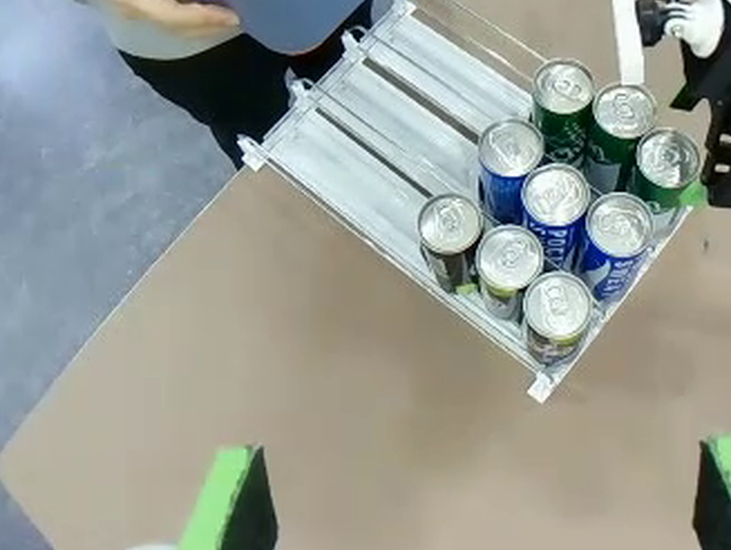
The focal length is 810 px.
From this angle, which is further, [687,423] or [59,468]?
[59,468]

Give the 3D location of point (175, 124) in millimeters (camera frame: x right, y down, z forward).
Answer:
(-467, -357, 1900)

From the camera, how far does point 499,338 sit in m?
0.703

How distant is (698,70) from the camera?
1.518ft

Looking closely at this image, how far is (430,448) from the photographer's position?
0.694 m

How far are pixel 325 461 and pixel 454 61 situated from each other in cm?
41.3

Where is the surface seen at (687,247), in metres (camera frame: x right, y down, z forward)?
(0.296, -0.023, 0.701)

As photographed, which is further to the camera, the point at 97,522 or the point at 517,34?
the point at 517,34

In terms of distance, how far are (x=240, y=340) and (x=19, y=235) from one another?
1.356 m

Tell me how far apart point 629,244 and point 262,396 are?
35.8 cm

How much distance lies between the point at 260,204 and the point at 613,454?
1.343 feet

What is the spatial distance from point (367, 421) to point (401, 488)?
0.067 meters

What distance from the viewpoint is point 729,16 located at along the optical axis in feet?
1.382

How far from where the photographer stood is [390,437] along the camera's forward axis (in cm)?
70.4

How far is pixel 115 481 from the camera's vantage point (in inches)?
28.98

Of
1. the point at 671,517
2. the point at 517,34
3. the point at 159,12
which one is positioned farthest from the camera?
the point at 517,34

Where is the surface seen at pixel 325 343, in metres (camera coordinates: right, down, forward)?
(-0.038, 0.063, 0.738)

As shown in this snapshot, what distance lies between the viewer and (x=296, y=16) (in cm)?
55.0

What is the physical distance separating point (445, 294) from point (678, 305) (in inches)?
8.35

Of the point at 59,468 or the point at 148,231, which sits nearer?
the point at 59,468

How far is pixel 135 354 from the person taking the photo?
77.0 cm

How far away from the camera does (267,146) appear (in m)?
0.800

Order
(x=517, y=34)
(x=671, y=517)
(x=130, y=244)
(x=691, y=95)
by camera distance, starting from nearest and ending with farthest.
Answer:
(x=691, y=95)
(x=671, y=517)
(x=517, y=34)
(x=130, y=244)
